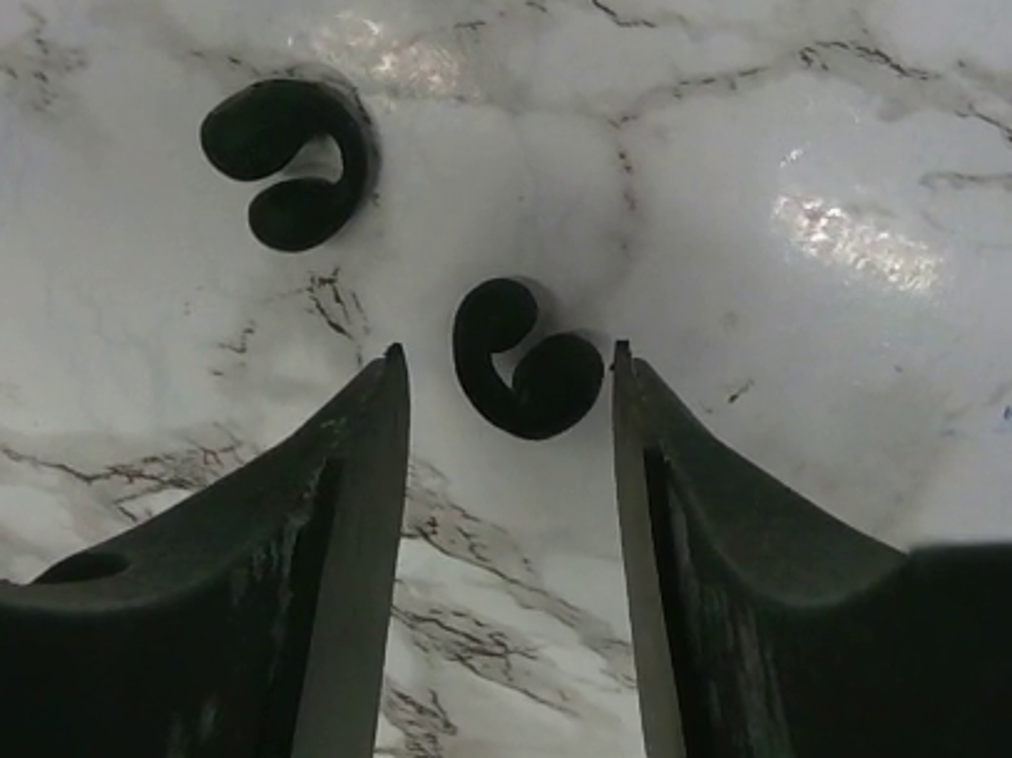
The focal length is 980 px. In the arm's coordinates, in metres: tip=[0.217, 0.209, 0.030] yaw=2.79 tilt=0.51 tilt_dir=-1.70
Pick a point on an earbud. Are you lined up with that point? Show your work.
Earbud: at (555, 386)
Going straight down, the gripper lands at: (520, 348)
Offset right in the image ≈ 0.006 m
Offset up in the image ≈ -0.007 m
Image right, in the arm's axes = (cos(yaw), sin(yaw)) = (cos(2.79), sin(2.79)) = (-0.939, 0.344)
Image up, in the arm's axes = (-sin(yaw), cos(yaw)) = (-0.344, -0.939)
Move = offset right * image right + offset up * image up = 0.006 * (-0.939, 0.344) + (-0.007) * (-0.344, -0.939) = (-0.003, 0.009) m
New position = tip + move = (0.217, 0.209) + (-0.003, 0.009) = (0.214, 0.218) m
Length of the move = sqrt((-0.003)^2 + 0.009^2) = 0.009 m
Lined up (within 0.02 m)? 0.009 < 0.02, so yes
